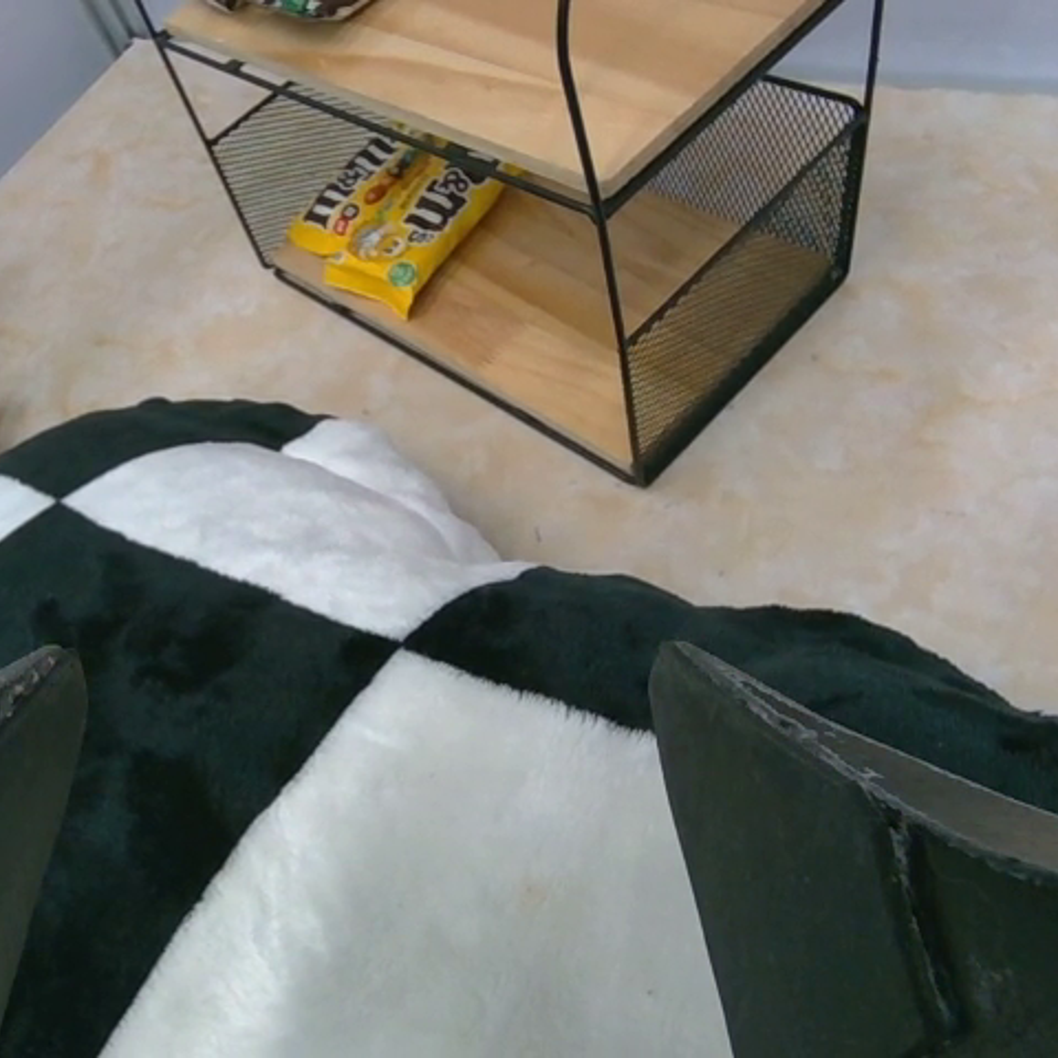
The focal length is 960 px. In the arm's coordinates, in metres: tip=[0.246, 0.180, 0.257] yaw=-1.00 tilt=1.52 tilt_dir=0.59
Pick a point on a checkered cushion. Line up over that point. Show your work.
Checkered cushion: at (340, 882)
Spot straight below the gripper: (460, 813)
Offset right in the image ~ -0.025 m
Offset up in the image ~ -0.013 m
Image right, in the arm's axes = (cos(yaw), sin(yaw)) = (cos(-1.00), sin(-1.00)) = (0.540, -0.841)
Image up, in the arm's axes = (-sin(yaw), cos(yaw)) = (0.841, 0.540)
Move = offset right * image right + offset up * image up = -0.025 * (0.540, -0.841) + (-0.013) * (0.841, 0.540) = (-0.024, 0.014) m
New position = tip + move = (0.246, 0.180) + (-0.024, 0.014) = (0.222, 0.194) m
Length of the move = sqrt((-0.024)**2 + 0.014**2) = 0.028 m
Lined up to begin with (within 0.02 m)? 0.028 >= 0.02, so no
